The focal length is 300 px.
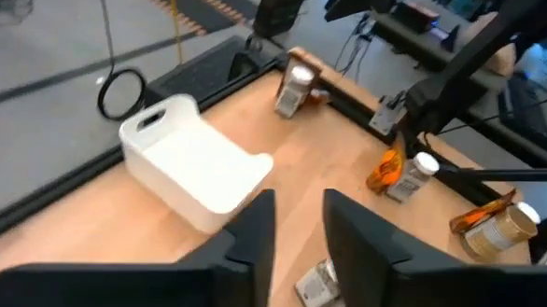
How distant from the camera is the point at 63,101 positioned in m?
1.523

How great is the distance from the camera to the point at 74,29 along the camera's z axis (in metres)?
1.912

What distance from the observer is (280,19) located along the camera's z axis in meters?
2.611

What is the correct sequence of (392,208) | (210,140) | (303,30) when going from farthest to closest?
(303,30) > (392,208) > (210,140)

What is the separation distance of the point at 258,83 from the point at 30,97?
139.0 centimetres

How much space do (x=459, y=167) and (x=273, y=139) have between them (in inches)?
17.72

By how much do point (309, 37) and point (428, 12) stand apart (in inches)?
78.59

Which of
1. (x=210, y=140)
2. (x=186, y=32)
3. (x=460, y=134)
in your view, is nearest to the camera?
(x=210, y=140)

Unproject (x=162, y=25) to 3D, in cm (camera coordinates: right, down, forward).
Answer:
(-83.6, -96.5, 226.0)

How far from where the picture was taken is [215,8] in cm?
261.8

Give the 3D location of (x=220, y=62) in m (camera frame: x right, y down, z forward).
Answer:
(-0.212, -0.363, 1.209)

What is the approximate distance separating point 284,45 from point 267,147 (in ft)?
7.207

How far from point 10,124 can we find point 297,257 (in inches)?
60.55

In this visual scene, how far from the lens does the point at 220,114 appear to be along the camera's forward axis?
0.609 m

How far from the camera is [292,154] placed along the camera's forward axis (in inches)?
23.79

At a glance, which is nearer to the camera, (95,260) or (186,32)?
(95,260)

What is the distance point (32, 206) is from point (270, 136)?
39.7 cm

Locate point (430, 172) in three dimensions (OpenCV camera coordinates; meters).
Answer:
(0.286, 0.034, 0.552)

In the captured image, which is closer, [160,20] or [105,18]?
[105,18]

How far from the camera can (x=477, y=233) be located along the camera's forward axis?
1.881 feet

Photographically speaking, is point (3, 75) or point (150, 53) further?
point (150, 53)

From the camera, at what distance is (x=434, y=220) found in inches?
24.43

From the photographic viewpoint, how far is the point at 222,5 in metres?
2.717
